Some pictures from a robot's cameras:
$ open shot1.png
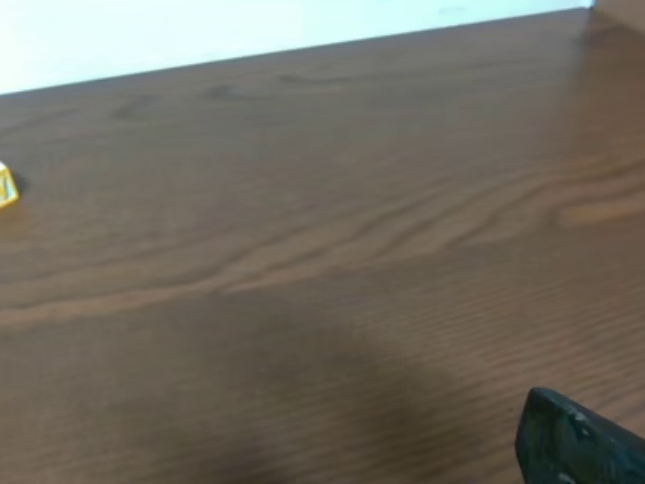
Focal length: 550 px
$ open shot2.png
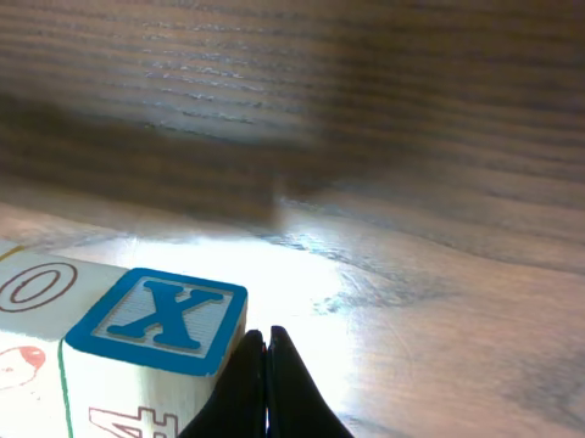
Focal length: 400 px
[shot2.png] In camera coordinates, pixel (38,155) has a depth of 13.0 centimeters.
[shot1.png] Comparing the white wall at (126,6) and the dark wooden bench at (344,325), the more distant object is the white wall.
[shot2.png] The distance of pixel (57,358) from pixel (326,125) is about 9.2 centimeters.
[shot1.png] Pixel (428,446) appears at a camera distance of 25.9 centimeters.
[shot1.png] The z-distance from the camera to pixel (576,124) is 48.3 centimeters.
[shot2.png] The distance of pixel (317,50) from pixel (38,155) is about 10.0 centimeters.
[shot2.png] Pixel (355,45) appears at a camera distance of 11.2 centimeters.
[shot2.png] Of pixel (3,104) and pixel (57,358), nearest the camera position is pixel (57,358).
